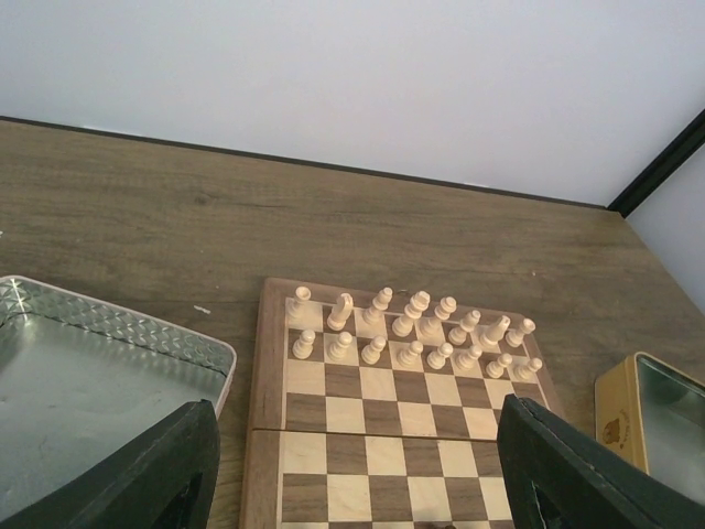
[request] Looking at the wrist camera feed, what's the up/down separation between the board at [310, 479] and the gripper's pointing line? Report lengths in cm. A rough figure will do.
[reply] 18 centimeters down
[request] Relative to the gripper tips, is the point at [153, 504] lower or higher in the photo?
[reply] Lower
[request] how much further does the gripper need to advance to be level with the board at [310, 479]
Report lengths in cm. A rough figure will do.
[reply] About 13 centimeters
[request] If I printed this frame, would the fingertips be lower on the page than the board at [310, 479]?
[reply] No
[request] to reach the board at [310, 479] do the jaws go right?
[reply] No
